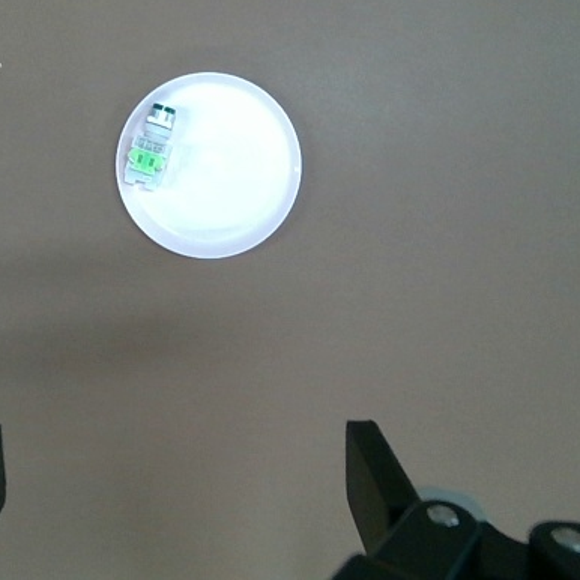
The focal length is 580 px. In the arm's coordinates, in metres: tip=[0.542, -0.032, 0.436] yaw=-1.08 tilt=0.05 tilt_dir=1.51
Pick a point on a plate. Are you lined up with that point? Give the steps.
Plate: at (229, 188)
Going straight down, the gripper lands at: (218, 243)
Error right in the image: about 0.011 m
Error up in the image: about 0.055 m
Image right, in the arm's axes = (cos(yaw), sin(yaw)) = (cos(-1.08), sin(-1.08)) = (0.471, -0.882)
Image up, in the arm's axes = (-sin(yaw), cos(yaw)) = (0.882, 0.471)
Move = error right * image right + error up * image up = 0.011 * (0.471, -0.882) + 0.055 * (0.882, 0.471) = (0.054, 0.016) m
New position = tip + move = (0.542, -0.032) + (0.054, 0.016) = (0.596, -0.016) m
Distance to move = sqrt(0.054^2 + 0.016^2) = 0.056 m
Lined up (within 0.02 m)? 0.056 >= 0.02, so no
